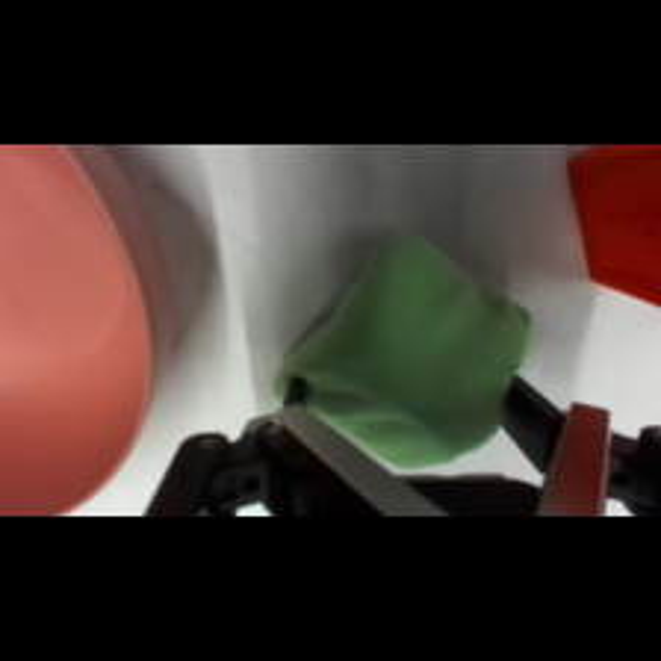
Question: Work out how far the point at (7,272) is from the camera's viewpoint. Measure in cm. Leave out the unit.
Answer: 14.9

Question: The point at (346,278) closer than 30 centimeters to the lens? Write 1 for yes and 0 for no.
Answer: 1

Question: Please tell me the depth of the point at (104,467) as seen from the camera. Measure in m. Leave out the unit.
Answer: 0.118

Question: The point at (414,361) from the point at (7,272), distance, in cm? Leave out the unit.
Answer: 17.0

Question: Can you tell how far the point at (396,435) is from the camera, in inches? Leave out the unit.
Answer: 5.3

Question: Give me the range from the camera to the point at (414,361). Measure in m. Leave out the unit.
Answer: 0.124

